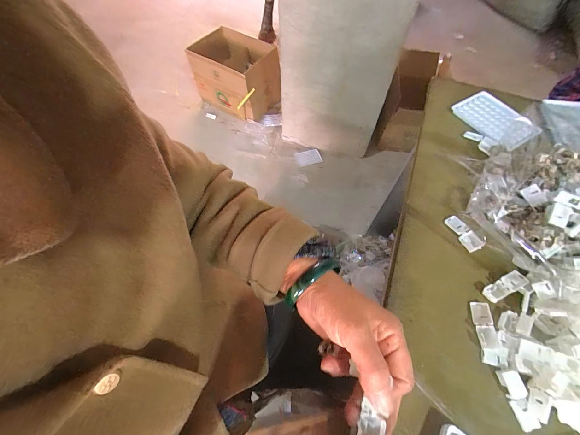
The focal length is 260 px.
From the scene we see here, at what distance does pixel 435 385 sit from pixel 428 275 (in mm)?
126

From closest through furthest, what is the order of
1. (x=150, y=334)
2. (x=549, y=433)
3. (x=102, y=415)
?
(x=102, y=415) → (x=150, y=334) → (x=549, y=433)

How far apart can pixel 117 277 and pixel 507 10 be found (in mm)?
2235

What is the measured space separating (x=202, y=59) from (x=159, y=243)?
1314 millimetres

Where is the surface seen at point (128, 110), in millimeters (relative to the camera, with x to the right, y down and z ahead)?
(-110, -73, 177)

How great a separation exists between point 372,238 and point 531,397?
577 mm

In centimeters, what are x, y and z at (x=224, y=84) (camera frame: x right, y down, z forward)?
(-31.5, -64.4, 125.9)

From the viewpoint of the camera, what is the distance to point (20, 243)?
0.106 metres

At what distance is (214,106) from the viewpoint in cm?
141.7

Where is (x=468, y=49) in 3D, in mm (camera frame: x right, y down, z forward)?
(1162, -1096, 1694)

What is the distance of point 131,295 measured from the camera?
0.193 meters

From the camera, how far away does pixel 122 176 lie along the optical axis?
0.181 metres

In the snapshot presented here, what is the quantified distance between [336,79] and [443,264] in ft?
2.780

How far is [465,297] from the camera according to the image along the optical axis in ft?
1.093

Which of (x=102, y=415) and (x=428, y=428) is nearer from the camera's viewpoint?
(x=102, y=415)

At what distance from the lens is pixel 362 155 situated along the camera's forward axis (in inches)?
52.15

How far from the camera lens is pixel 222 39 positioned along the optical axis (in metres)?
1.380

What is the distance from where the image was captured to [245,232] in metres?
0.277

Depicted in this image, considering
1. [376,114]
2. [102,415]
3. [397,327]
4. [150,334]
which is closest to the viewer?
[102,415]

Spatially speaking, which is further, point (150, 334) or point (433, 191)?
point (433, 191)

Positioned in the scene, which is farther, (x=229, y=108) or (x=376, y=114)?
(x=229, y=108)

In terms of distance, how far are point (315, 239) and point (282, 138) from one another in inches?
45.27

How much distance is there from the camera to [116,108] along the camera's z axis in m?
0.173
